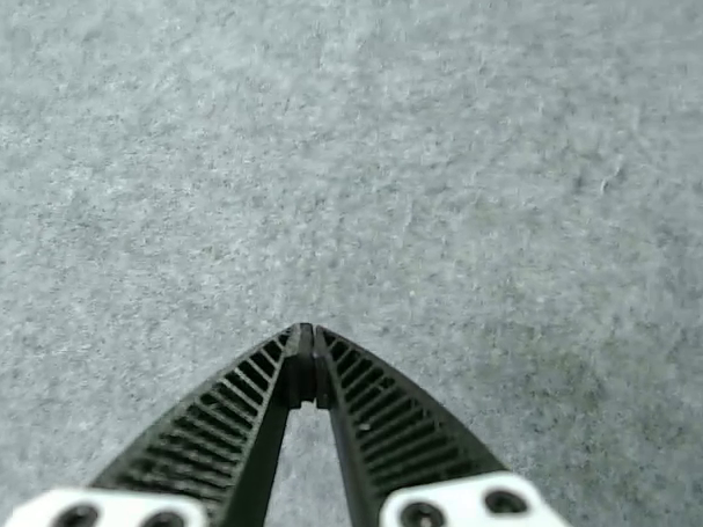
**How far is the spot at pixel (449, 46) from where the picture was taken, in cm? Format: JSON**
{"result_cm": 28.6}

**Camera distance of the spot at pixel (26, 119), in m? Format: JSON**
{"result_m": 0.329}

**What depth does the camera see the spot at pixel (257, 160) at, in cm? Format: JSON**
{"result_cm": 28.2}

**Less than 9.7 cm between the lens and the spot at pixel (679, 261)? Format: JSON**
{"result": false}

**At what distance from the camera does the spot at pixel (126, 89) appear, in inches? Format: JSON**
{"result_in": 12.6}

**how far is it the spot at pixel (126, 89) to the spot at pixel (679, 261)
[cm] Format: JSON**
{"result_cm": 31.0}

